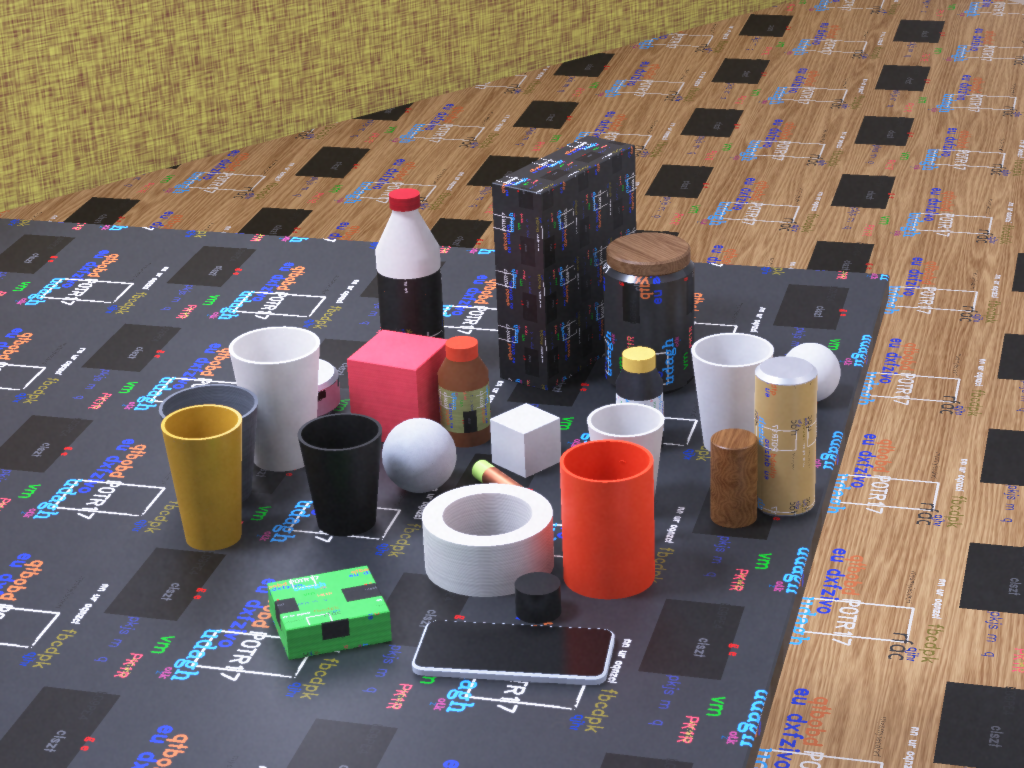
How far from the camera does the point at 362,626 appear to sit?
5.950ft

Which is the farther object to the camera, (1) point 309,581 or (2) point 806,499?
(2) point 806,499

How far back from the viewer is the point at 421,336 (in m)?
2.17

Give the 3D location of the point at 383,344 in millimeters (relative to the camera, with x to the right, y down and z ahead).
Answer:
(-121, -37, 2153)

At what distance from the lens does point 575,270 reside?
87.73 inches

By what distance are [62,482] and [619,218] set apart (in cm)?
60.4

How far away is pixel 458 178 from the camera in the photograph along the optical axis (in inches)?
199.26

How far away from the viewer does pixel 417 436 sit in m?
2.02

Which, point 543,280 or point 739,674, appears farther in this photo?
point 543,280

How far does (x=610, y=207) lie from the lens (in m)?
2.25

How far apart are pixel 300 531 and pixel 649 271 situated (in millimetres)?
426

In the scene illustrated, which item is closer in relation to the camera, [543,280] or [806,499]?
[806,499]

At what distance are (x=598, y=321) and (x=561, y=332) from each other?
0.07m

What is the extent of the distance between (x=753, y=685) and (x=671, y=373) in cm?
51.9

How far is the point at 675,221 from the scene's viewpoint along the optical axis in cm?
477.5

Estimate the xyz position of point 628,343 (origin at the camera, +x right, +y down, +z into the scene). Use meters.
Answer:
(0.112, -0.039, 2.197)

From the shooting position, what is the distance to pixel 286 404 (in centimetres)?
206.8
